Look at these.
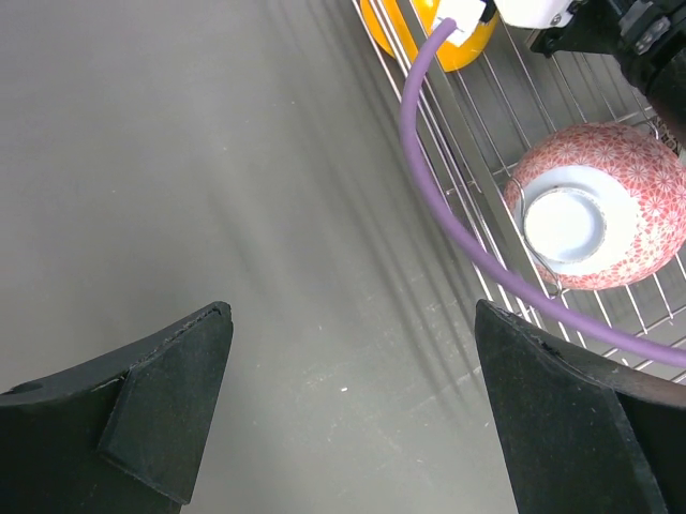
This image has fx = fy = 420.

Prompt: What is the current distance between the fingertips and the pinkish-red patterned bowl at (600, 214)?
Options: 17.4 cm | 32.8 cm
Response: 17.4 cm

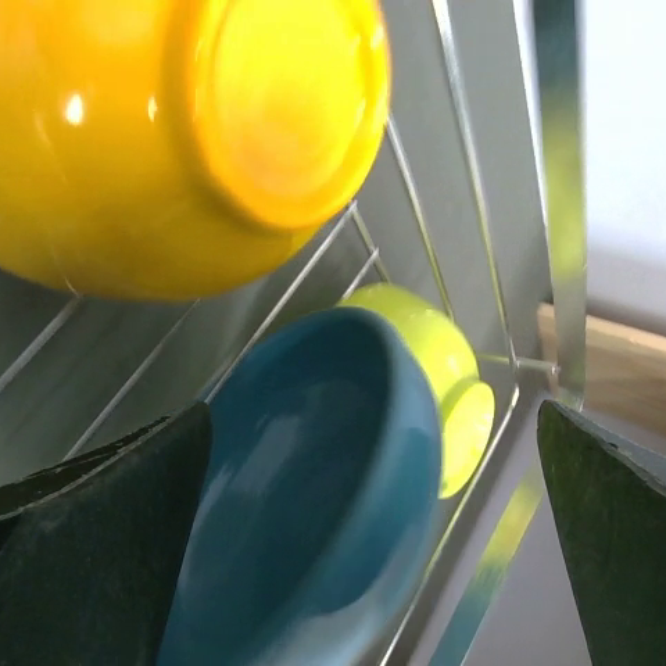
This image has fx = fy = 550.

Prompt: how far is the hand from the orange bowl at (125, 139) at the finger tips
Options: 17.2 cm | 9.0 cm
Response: 9.0 cm

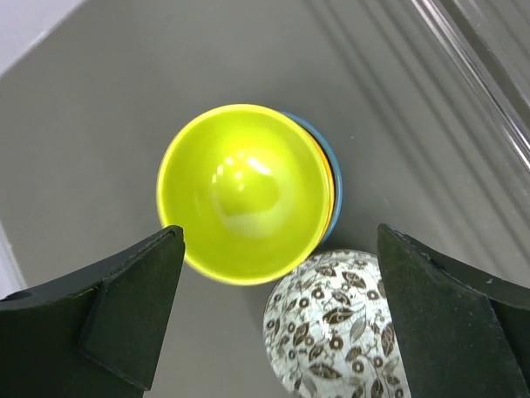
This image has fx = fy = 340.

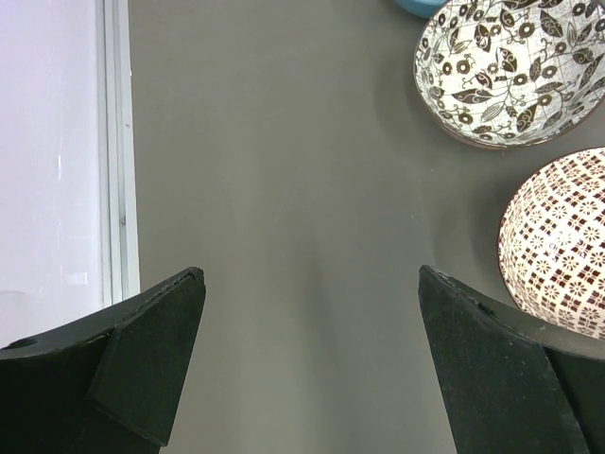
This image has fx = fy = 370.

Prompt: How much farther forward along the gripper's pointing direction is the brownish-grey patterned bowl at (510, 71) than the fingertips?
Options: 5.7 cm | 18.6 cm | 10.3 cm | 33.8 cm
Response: 18.6 cm

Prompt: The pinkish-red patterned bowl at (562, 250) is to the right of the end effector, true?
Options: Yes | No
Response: Yes

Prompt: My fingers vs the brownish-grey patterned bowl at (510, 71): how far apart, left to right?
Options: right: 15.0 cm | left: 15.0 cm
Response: right: 15.0 cm

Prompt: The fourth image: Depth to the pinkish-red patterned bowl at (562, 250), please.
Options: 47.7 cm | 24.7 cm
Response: 24.7 cm

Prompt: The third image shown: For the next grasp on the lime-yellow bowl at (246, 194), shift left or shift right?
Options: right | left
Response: left

